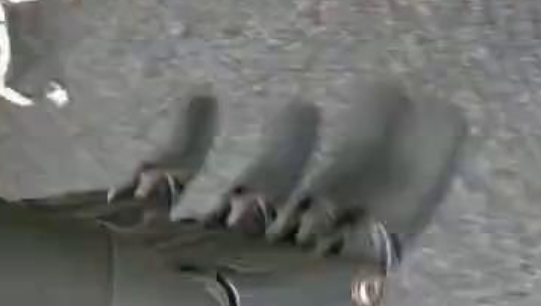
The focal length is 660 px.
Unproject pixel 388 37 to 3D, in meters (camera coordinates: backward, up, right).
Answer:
(-0.706, 0.128, 0.130)

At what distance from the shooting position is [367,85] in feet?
2.436

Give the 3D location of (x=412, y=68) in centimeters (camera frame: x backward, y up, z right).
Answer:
(-69.9, 9.2, 15.5)

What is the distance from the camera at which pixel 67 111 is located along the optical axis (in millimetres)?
1107

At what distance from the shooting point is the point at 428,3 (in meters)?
0.663

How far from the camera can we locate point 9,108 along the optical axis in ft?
3.965

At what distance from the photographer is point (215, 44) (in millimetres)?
860

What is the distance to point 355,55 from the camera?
73.8 cm

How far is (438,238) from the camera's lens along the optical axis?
755 millimetres

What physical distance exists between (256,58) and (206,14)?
9.4cm

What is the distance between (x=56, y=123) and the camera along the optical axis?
3.732 feet

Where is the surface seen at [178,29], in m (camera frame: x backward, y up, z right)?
(-0.891, 0.169, -0.124)

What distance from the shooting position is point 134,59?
3.165ft

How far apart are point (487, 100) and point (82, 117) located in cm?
68.1
